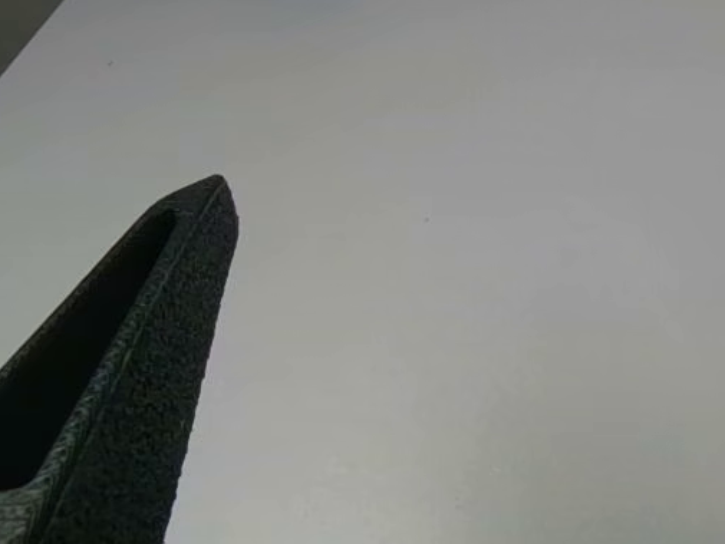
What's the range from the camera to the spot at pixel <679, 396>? about 24.7 centimetres
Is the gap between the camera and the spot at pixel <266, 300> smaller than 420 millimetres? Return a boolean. true
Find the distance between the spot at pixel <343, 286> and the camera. about 31.3 centimetres
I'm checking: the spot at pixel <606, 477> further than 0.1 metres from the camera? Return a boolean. true
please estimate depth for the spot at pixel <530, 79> about 37.4 centimetres
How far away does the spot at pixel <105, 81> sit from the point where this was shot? about 45.1 centimetres
